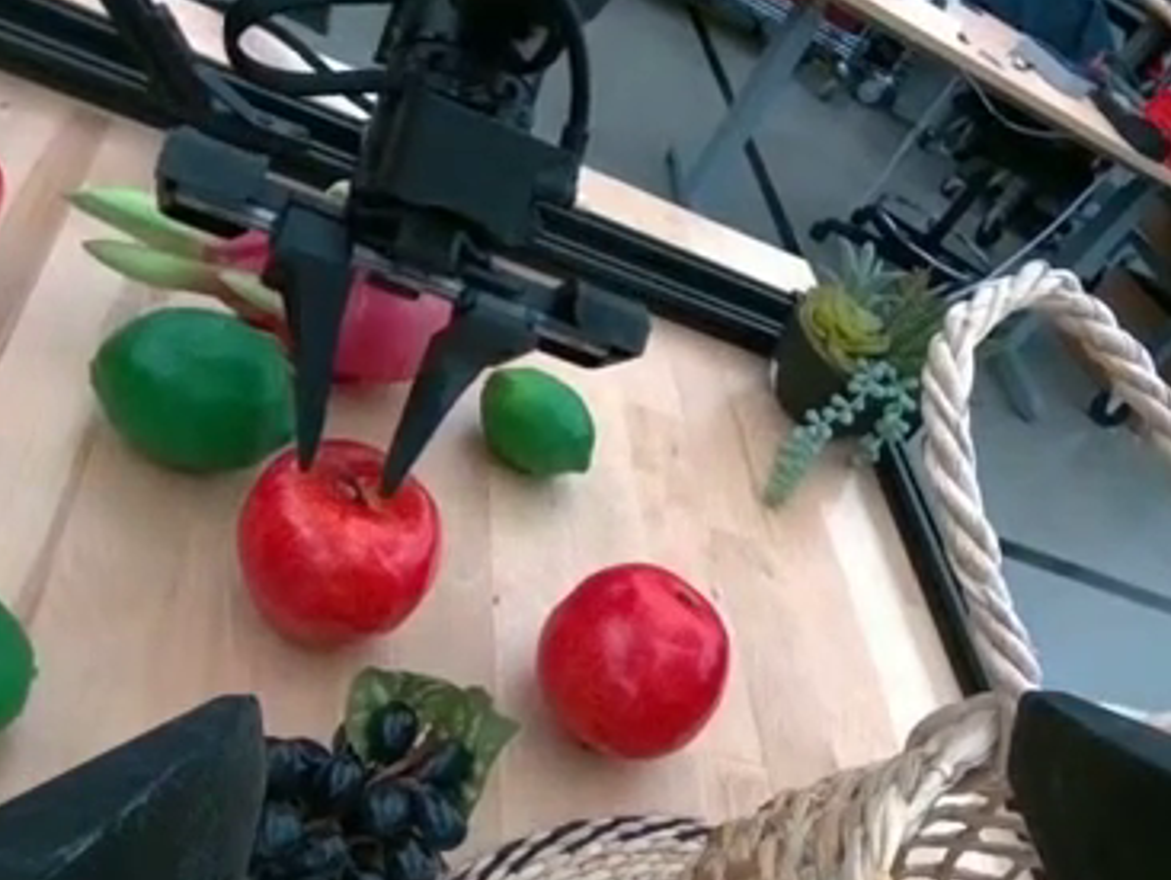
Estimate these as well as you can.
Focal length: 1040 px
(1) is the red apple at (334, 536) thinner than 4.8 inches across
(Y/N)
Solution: Y
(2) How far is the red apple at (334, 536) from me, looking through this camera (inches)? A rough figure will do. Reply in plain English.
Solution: Looking through the camera, the red apple at (334, 536) is about 15 inches away.
